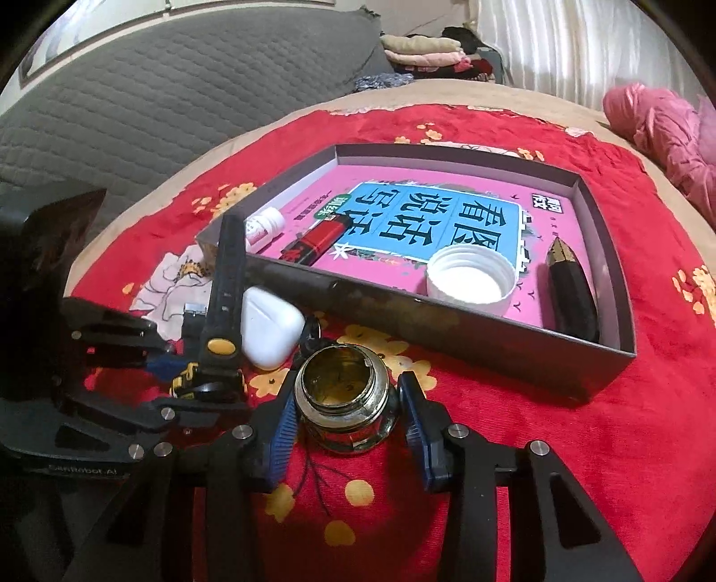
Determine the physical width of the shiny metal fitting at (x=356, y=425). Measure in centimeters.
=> About 3.5 centimeters.
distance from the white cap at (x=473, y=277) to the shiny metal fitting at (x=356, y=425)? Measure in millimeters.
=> About 108 millimeters.
